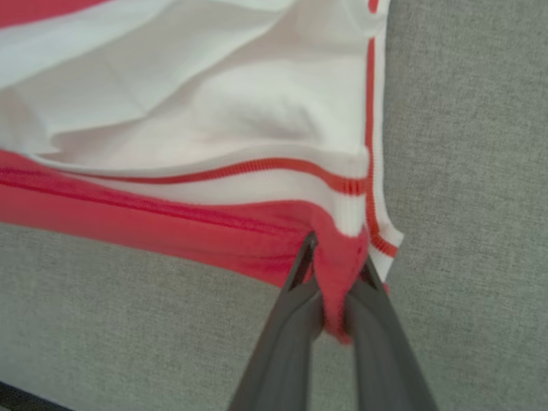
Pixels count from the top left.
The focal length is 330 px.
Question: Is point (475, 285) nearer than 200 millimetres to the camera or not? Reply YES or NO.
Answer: YES

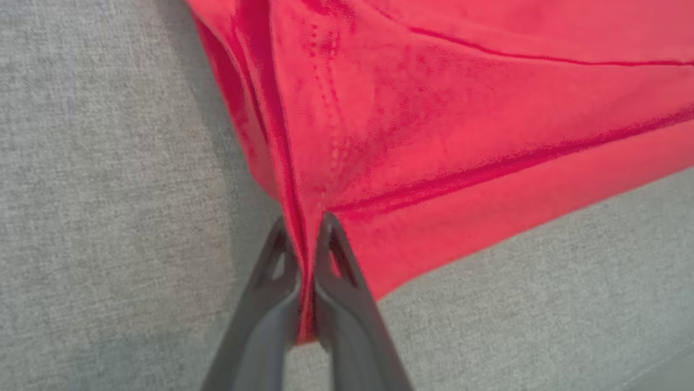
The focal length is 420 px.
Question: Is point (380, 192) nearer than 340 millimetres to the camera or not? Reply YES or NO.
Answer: YES

